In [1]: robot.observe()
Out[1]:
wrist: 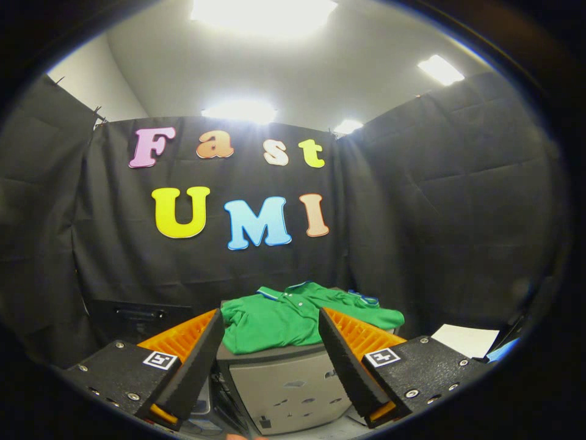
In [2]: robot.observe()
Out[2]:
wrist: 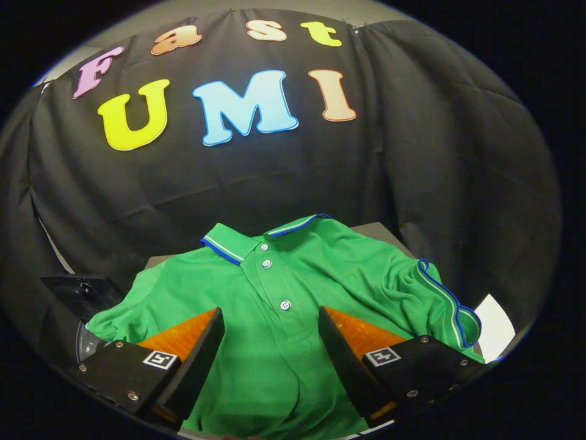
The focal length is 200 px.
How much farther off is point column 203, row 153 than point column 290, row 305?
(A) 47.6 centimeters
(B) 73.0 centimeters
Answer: A
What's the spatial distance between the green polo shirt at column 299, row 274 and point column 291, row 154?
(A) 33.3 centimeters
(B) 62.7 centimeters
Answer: B
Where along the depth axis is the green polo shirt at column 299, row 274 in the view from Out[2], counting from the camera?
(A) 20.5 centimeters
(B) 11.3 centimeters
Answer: A
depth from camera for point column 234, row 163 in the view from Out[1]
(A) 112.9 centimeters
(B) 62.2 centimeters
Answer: A
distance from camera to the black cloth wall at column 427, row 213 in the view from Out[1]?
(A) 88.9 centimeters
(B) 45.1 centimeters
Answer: A
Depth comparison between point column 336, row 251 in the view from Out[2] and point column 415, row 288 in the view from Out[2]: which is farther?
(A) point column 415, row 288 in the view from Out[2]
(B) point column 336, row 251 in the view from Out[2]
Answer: B
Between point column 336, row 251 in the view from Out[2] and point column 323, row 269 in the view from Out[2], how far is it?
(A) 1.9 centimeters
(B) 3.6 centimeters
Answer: B
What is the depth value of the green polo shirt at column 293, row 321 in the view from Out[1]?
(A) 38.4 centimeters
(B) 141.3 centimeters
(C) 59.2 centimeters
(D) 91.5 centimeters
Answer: A
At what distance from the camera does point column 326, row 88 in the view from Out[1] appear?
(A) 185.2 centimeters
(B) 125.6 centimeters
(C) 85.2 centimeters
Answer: A
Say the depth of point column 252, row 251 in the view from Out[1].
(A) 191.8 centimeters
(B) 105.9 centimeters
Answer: B
